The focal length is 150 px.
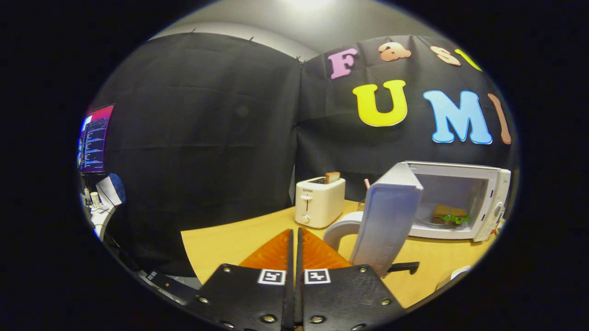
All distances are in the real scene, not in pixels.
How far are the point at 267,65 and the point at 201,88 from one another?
540 millimetres

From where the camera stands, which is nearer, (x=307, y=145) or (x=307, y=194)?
(x=307, y=194)

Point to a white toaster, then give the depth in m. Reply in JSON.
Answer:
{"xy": [319, 202], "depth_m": 0.441}

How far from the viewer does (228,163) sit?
0.776m

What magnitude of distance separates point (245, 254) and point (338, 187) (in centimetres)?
38.5

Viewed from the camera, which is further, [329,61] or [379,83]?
[329,61]

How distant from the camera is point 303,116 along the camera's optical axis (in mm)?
1007

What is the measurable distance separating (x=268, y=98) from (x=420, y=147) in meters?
0.941

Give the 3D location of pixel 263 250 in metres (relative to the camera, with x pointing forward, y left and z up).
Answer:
(0.098, 0.027, -0.070)

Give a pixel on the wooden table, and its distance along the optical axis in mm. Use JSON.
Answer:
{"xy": [221, 244], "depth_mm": 334}

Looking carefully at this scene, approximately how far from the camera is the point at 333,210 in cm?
48.9

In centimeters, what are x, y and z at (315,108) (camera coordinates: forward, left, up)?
(92.7, -11.6, 48.8)

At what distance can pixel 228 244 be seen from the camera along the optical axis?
0.341 meters

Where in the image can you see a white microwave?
[492,183]

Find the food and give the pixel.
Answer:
(448, 215)

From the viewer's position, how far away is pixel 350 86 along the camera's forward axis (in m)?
0.737

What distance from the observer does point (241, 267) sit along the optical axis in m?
0.066

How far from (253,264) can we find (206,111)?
878 mm

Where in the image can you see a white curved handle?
(338, 230)

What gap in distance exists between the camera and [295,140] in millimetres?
1040

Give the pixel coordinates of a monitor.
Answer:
[94,138]

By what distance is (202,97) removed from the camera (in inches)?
24.39

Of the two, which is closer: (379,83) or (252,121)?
(379,83)
